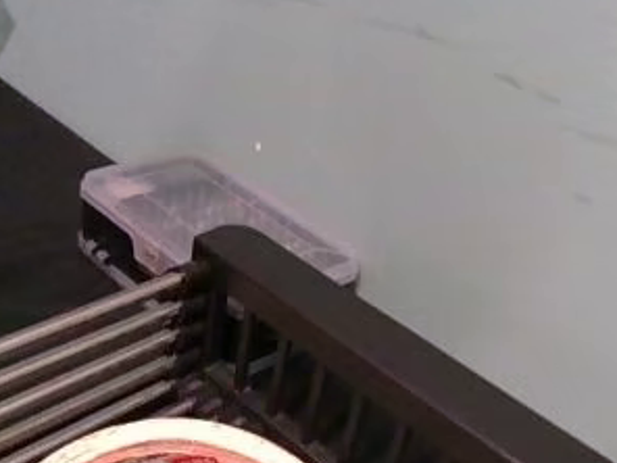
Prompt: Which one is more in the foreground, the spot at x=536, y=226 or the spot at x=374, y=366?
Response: spot at x=374, y=366

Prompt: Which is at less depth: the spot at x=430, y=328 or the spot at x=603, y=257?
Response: spot at x=603, y=257

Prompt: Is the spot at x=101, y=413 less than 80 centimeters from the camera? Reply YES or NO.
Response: YES.

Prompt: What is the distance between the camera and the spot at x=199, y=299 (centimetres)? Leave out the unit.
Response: 38.9

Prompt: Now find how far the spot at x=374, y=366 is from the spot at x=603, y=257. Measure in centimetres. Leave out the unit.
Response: 11.8

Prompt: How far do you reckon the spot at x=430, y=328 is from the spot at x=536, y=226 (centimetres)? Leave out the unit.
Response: 9.3

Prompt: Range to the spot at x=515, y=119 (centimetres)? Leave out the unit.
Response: 37.9

